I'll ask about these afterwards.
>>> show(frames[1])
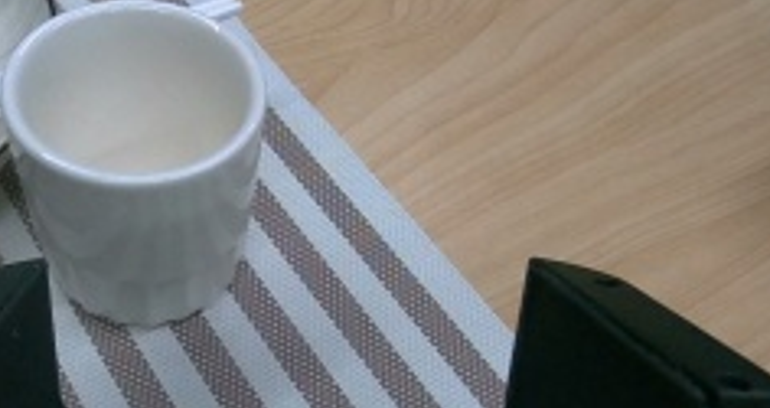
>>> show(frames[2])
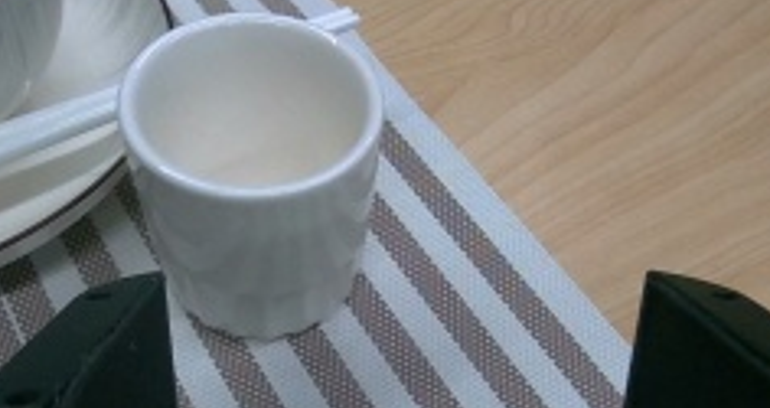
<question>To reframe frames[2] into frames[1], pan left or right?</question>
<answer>right</answer>
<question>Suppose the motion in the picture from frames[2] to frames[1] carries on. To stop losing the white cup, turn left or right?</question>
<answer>left</answer>
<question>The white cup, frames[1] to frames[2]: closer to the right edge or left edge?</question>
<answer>right edge</answer>
